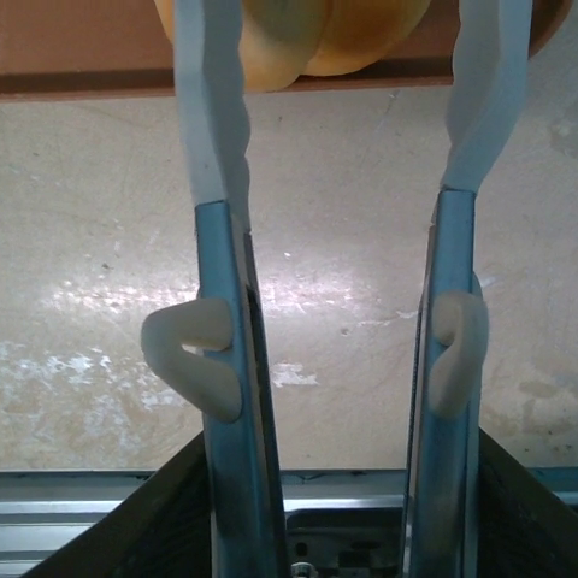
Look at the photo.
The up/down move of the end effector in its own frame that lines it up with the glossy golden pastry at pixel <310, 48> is 71 millimetres up.
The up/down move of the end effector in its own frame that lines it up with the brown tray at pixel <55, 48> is 71 millimetres up.
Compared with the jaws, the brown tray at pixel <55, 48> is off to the left.
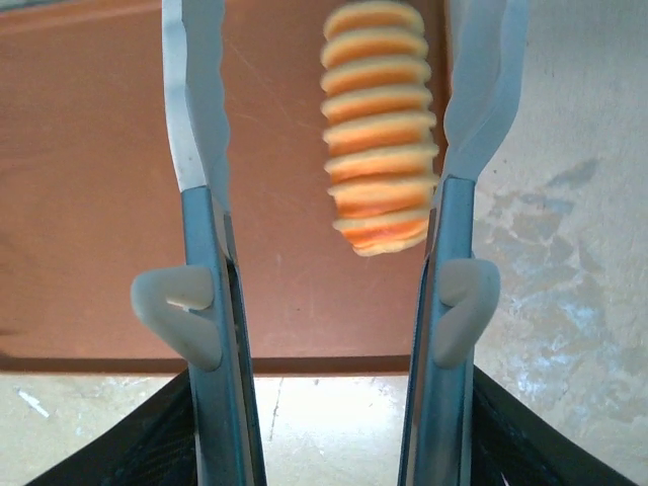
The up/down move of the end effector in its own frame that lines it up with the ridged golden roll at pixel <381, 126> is 28 millimetres up.
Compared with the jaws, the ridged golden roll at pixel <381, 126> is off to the right.
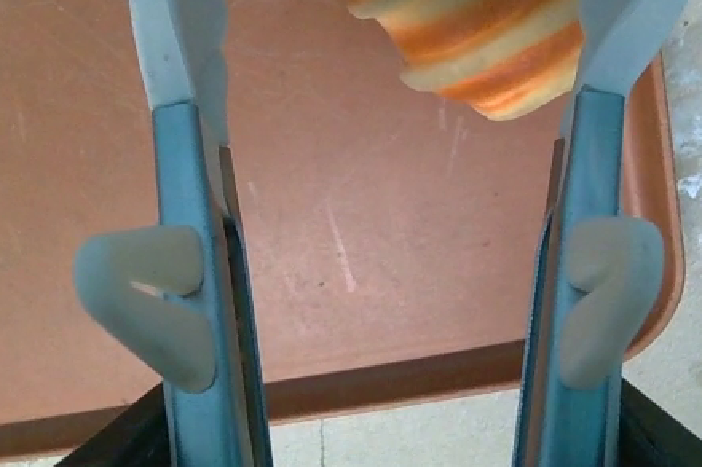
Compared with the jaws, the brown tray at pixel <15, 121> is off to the left.
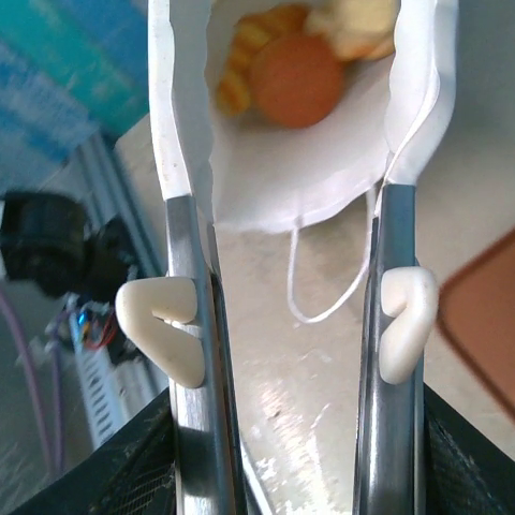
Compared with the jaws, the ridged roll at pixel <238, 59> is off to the left.
